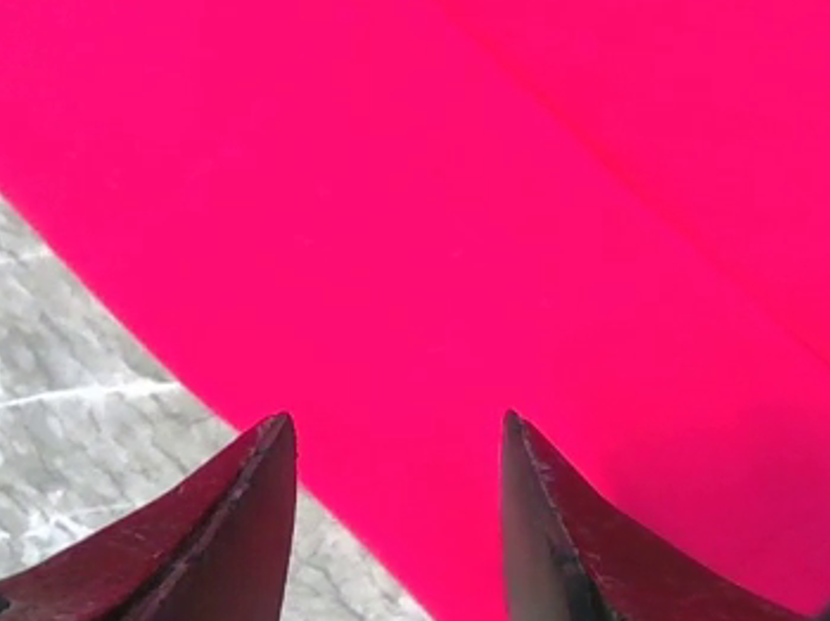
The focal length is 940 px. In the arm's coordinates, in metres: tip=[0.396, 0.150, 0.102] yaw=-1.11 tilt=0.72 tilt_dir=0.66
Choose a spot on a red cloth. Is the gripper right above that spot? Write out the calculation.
Red cloth: pixel (696, 114)
Going straight down, the gripper lands at: (466, 342)
Error right in the image ≈ 0.053 m
Error up in the image ≈ 0.054 m
Image right, in the arm's axes = (cos(yaw), sin(yaw)) = (cos(-1.11), sin(-1.11)) = (0.445, -0.896)
Image up, in the arm's axes = (-sin(yaw), cos(yaw)) = (0.896, 0.445)
Move = error right · image right + error up · image up = 0.053 · (0.445, -0.896) + 0.054 · (0.896, 0.445) = (0.072, -0.023) m
Goal = tip + move = (0.396, 0.150) + (0.072, -0.023) = (0.468, 0.127) m
Distance to move = √(0.072² + (-0.023)²) = 0.076 m
Lined up (within 0.02 m)? 0.076 ≥ 0.02, so no
